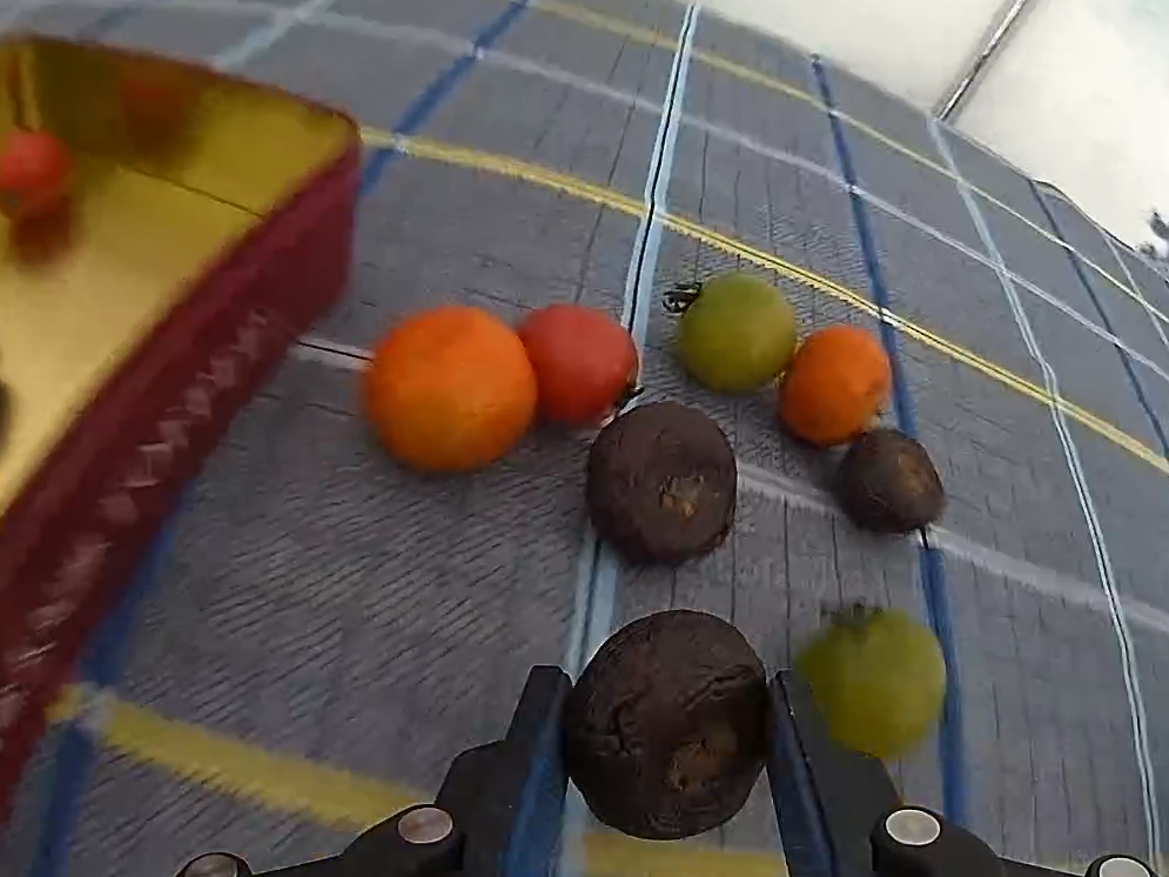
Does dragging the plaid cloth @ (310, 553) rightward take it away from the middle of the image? no
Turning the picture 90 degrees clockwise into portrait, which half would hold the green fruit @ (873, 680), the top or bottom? bottom
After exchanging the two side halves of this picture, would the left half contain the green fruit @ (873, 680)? yes
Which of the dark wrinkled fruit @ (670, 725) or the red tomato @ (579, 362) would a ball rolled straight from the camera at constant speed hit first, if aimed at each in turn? the dark wrinkled fruit
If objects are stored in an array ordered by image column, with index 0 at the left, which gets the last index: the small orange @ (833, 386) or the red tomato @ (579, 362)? the small orange
